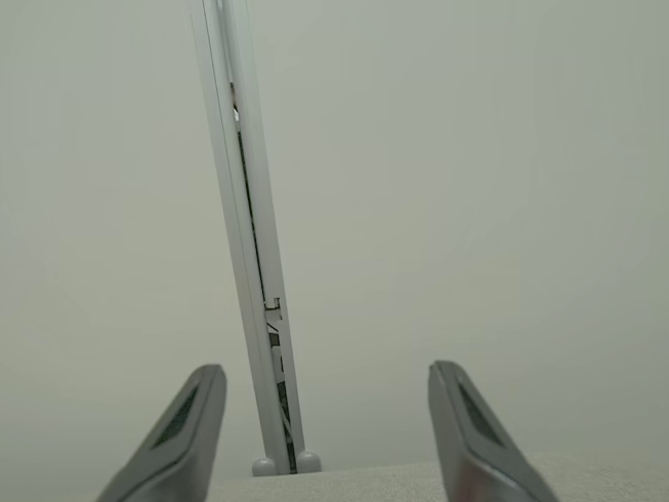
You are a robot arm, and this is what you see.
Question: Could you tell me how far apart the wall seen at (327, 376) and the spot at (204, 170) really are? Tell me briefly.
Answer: The distance from the wall seen at (327, 376) to the spot at (204, 170) is 13.9 inches.

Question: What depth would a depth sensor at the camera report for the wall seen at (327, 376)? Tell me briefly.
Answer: The z-distance from the camera to the wall seen at (327, 376) is 30.3 inches.

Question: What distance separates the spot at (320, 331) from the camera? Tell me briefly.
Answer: From the lens, the spot at (320, 331) is about 29.8 inches away.

